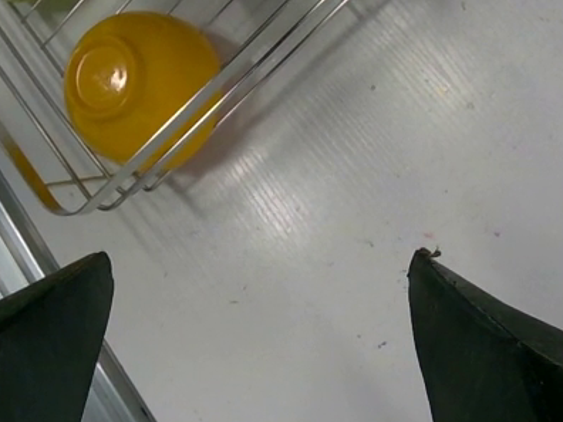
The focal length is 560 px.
Operator: How far off is the point at (290,147) from whoever took this picture?
A) 66.7 centimeters
B) 23.0 centimeters
C) 113.6 centimeters
D) 39.1 centimeters
Robot: D) 39.1 centimeters
Operator: Could you estimate how far the point at (206,205) is from the camera?
A) 41.2 centimeters
B) 26.7 centimeters
Robot: A) 41.2 centimeters
Operator: Going by depth from the camera, is the point at (472,277) the nearer one relative to the point at (64,53)?
A) Yes
B) No
Robot: A) Yes
